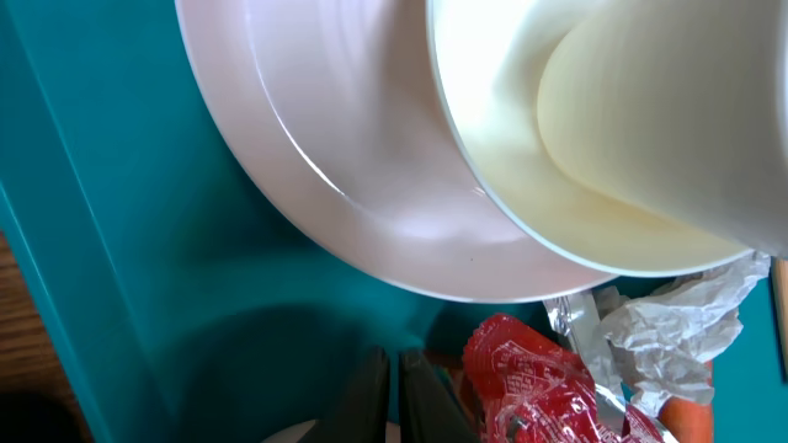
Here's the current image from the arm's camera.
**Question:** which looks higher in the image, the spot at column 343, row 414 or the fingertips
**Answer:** the fingertips

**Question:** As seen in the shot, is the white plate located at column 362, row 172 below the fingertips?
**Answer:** no

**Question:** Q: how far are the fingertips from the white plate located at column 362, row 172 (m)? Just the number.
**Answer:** 0.062

